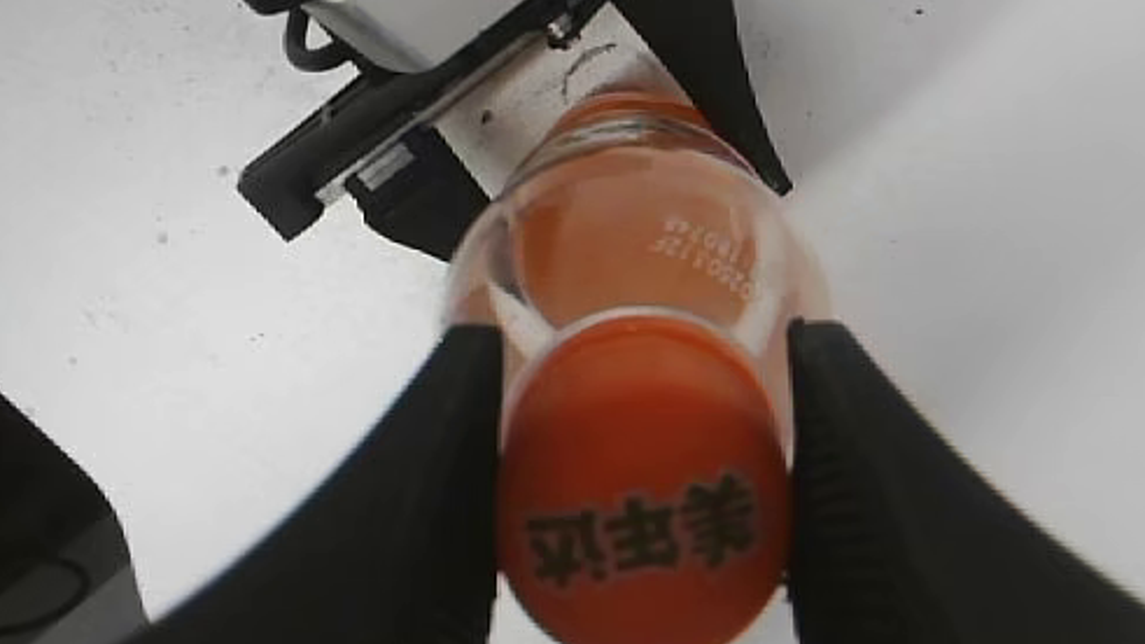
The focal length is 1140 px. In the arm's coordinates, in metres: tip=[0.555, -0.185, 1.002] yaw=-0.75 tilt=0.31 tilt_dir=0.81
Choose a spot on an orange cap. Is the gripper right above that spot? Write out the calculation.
Orange cap: pixel (644, 484)
Going straight down, the gripper lands at: (650, 419)
Gap right in the image ≈ -0.001 m
Gap up in the image ≈ -0.001 m
Image right, in the arm's axes = (cos(yaw), sin(yaw)) = (cos(-0.75), sin(-0.75)) = (0.732, -0.682)
Image up, in the arm's axes = (-sin(yaw), cos(yaw)) = (0.682, 0.732)
Move = gap right · image right + gap up · image up = -0.001 · (0.732, -0.682) + (-0.001) · (0.682, 0.732) = (-0.001, 0.000) m
Goal = tip + move = (0.555, -0.185) + (-0.001, 0.000) = (0.554, -0.185) m
Distance to move = √((-0.001)² + 0.000²) = 0.001 m
Lined up (within 0.02 m)? 0.001 < 0.02, so yes
